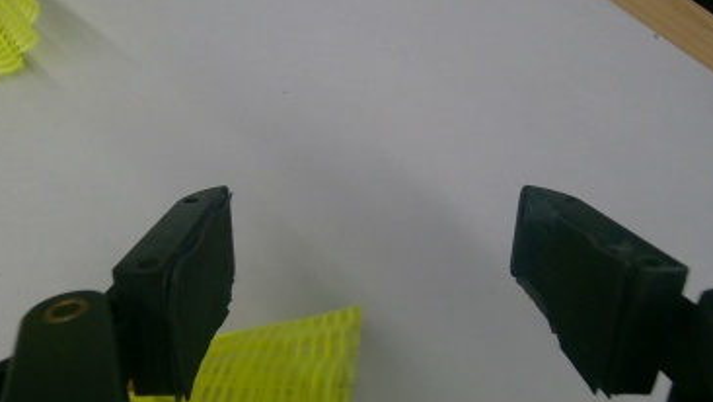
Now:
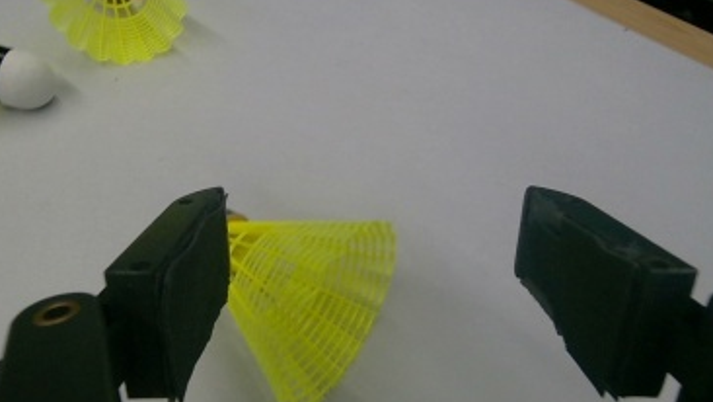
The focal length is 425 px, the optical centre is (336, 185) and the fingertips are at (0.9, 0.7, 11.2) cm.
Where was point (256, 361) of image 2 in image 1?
out of view
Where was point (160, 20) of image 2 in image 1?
[4, 16]
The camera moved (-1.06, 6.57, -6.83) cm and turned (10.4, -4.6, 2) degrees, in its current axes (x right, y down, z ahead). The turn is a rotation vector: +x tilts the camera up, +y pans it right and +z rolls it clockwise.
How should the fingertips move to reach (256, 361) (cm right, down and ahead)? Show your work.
Same point in image 1: out of view, so can't triangulate
Depth by eye ~ 15.1 cm
Right of the camera = (x - centre x) * depth / focal length = (256 - 336) * 15.1 / 425 = -2.8 cm
Down from the camera = (y - centre y) * depth / focal length = (361 - 185) * 15.1 / 425 = 6.3 cm
From the fingertips = (right, down, depth) - fingertips = (-2.8, 6.3, 15.1) - (0.9, 0.7, 11.2) = (-3.7, 5.6, 3.9) cm
If I closed now, would that point be between the fingertips? no
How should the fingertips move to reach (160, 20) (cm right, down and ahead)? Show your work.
Same point in image 1: (4, 16)
Lens distortion: small
Corrected for the turn = (4, 16) rotated by (-10.4, 4.6, -2) degrees = (66, 117)
Parallax in y = 117 - 20 = 97 px
Pixels from centre = 117 - 185 = -68 px
Depth = (focal length * move down - pixels from centre * move ahead) / parallax = (425 * 6.57 - (-68) * (-6.83)) / 97 = (2792.25 - 464.44) / 97 = 2327.81 / 97 = 24.0 cm
Right of the camera = (x - centre x) * depth / focal length = (160 - 336) * 24.0 / 425 = -9.9 cm
Down from the camera = (y - centre y) * depth / focal length = (20 - 185) * 24.0 / 425 = -9.3 cm
From the fingertips = (right, down, depth) - fingertips = (-9.9, -9.3, 24.0) - (0.9, 0.7, 11.2) = (-10.8, -10.0, 12.8) cm
If I closed now, would that point be between the fingertips? no
